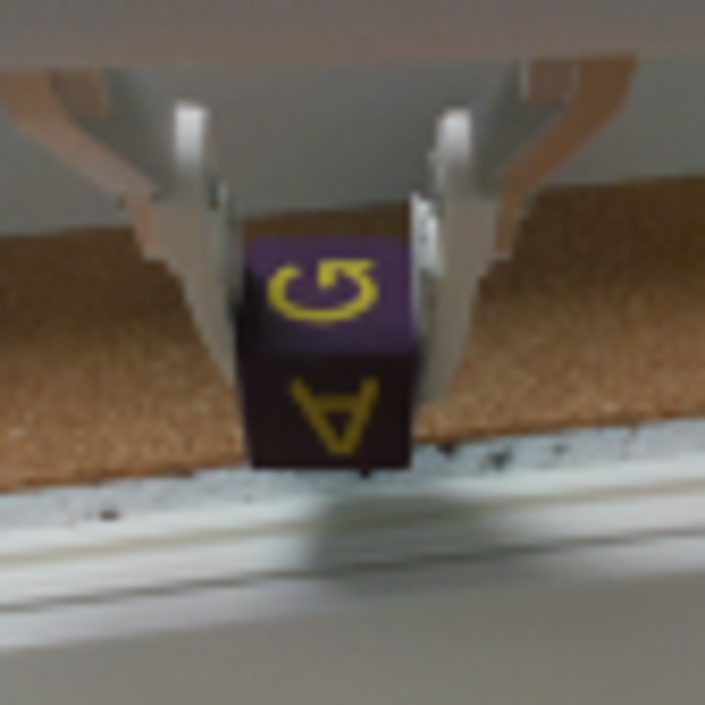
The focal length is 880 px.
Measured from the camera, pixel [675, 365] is 0.254 metres away.
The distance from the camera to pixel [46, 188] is 0.452 metres.
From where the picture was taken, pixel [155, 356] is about 0.288 metres away.
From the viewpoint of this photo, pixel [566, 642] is 0.187 metres away.
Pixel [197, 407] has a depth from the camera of 0.248 metres.
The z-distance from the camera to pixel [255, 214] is 0.478 metres.
